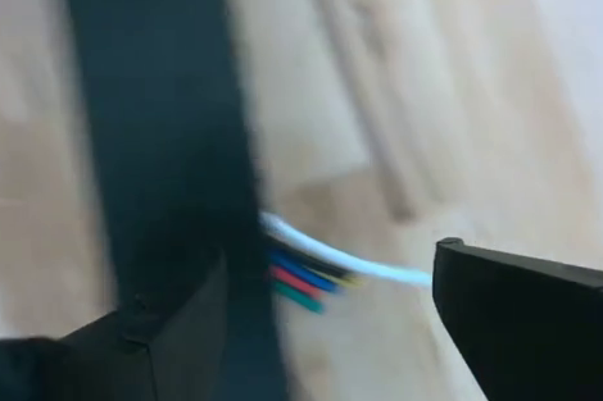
the duct at 154,108 lateral position vs fingertips ... 2.5 inches left
viewer distance to the duct at 154,108 ... 6.4 inches
